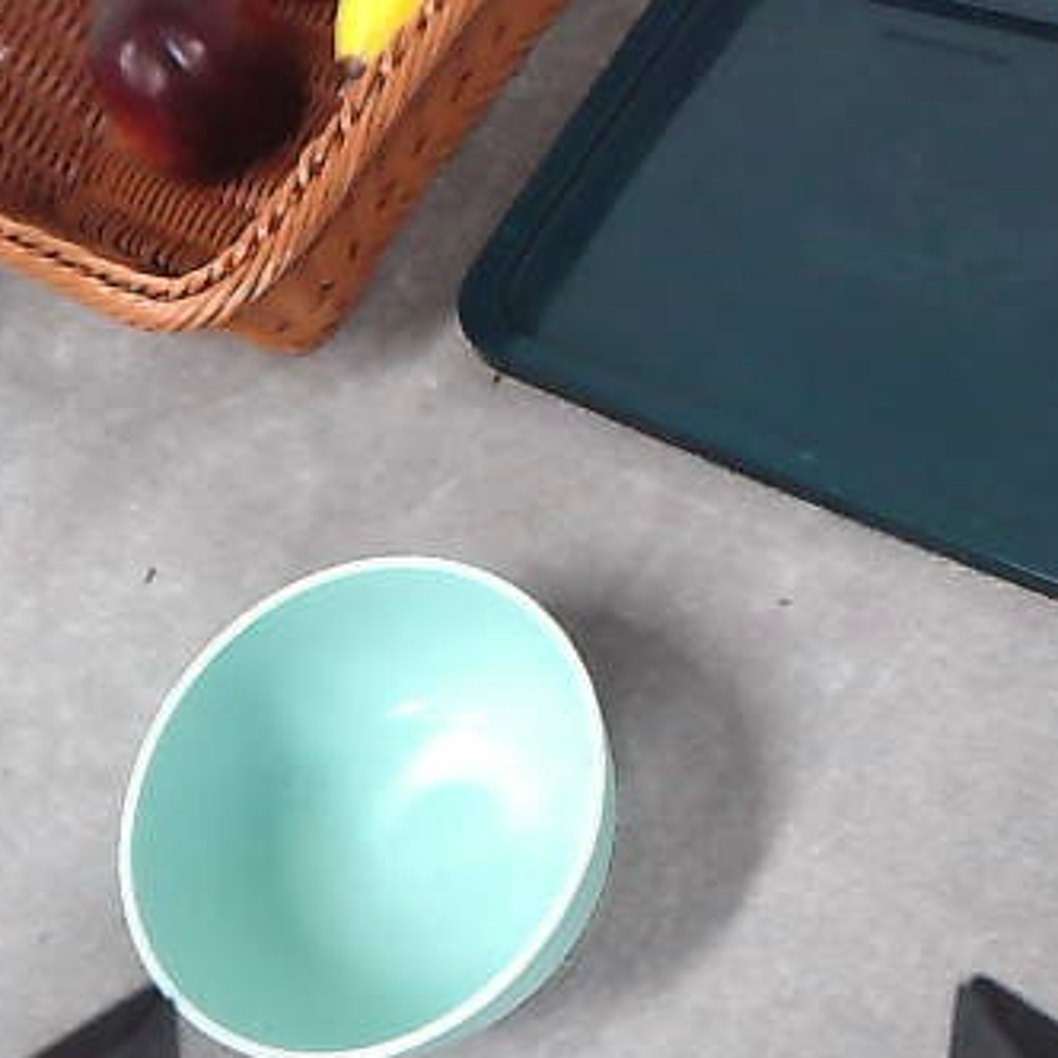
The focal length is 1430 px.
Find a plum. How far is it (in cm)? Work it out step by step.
Position in the image: (192, 68)
Endpoints: (112, 123), (271, 17)
Size in pixels = sqrt((271 - 112)**2 + (123 - 17)**2) = 191 px
Physical size ~ 6.1 cm
Depth = focal length * physical size / size in pixels = 1430 * 6.1 / 191 = 45.7 cm
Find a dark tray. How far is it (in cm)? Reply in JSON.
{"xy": [1018, 278], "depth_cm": 37.5}
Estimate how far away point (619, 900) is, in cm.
35.1
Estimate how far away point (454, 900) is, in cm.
35.7
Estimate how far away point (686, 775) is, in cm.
35.7
